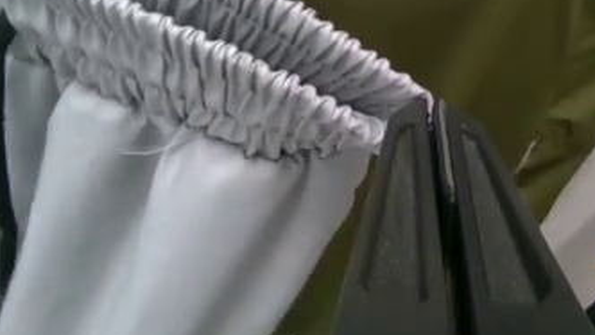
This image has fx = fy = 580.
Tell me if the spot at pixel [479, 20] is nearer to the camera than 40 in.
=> yep
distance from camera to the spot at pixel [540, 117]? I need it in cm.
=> I'd estimate 54.2 cm.
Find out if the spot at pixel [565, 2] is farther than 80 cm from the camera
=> nope
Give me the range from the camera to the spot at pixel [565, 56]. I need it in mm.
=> Somewhere near 487 mm.
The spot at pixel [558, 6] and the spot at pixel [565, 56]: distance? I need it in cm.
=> About 5.8 cm, straight-line.
